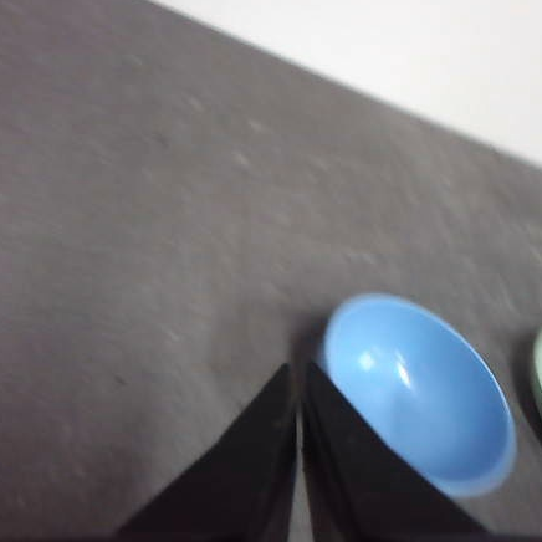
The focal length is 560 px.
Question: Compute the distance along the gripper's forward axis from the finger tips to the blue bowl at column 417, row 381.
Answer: 23.9 cm.

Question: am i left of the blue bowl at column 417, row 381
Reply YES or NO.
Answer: YES

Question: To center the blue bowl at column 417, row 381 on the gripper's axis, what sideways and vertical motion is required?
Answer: Right by 8.2 cm, down by 16.2 cm.

